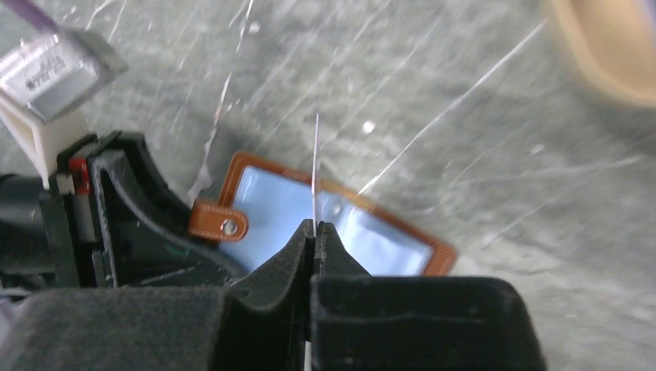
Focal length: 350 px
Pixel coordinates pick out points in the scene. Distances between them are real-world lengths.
What's the straight distance from point (x=46, y=204) over to point (x=55, y=260)? 3.2 centimeters.
In the actual world, point (x=643, y=232) is how far from point (x=457, y=88)? 12.2 centimeters.
I need to know: is point (x=30, y=173) nearer the camera than point (x=457, y=88) is? Answer yes or no. No.
What's the distance to point (x=484, y=72) from the camera position? 19.5 centimeters.
